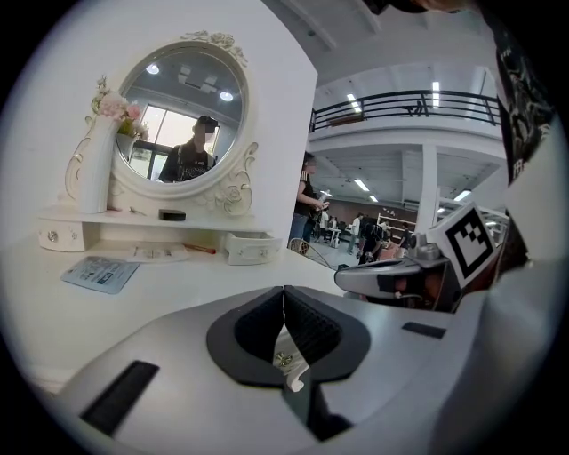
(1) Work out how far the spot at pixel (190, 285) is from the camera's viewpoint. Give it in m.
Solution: approximately 0.209 m
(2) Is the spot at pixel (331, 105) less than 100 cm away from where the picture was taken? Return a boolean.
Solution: false
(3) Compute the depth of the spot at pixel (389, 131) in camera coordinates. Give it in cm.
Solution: approximately 159.7 cm
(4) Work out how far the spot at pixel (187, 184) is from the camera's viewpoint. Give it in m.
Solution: approximately 0.353 m
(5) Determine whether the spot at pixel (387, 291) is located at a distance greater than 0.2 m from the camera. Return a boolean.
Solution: false
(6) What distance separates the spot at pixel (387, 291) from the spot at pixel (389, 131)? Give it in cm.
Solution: approximately 276.6 cm
